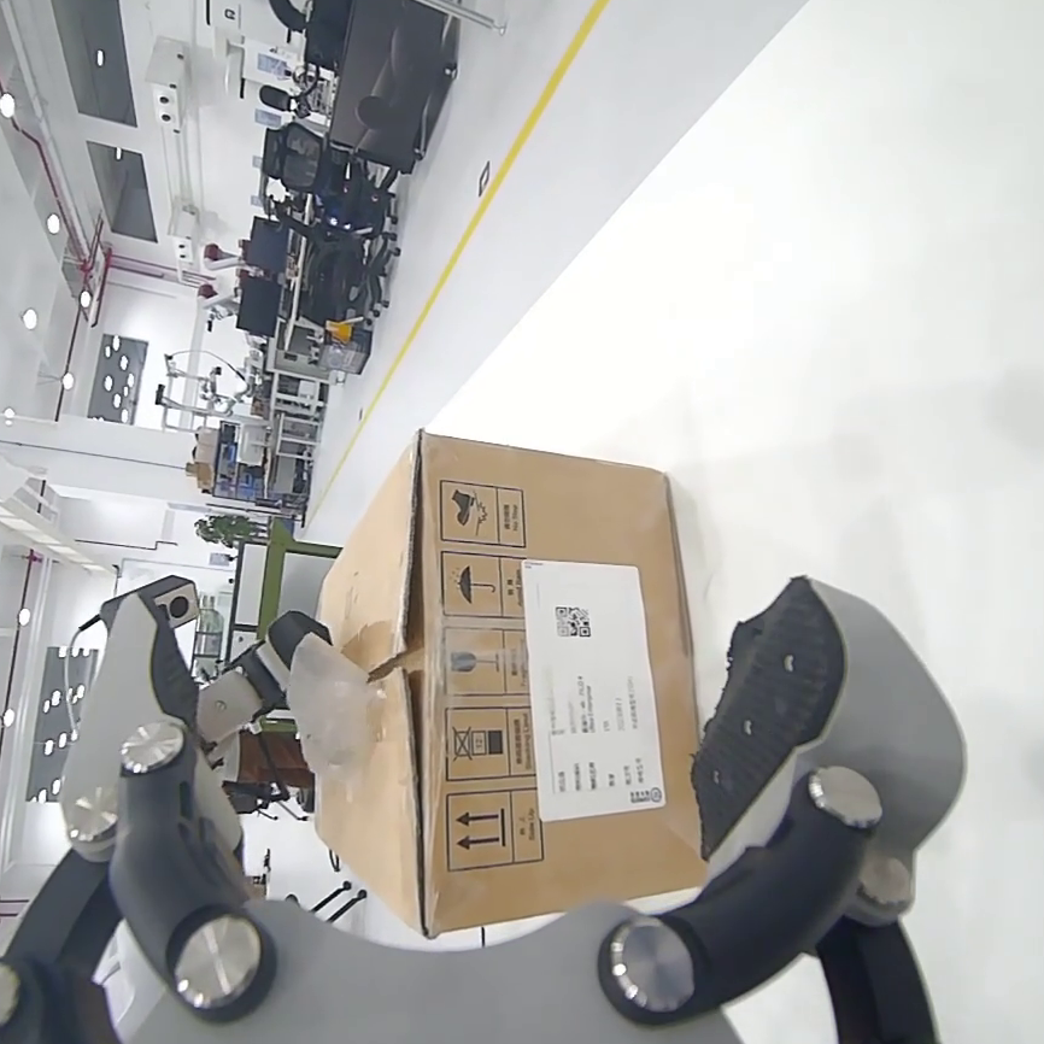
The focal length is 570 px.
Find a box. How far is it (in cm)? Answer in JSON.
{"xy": [555, 691], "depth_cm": 29.2}
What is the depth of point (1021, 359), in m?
0.19
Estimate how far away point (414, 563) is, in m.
0.29
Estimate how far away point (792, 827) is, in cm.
6.6
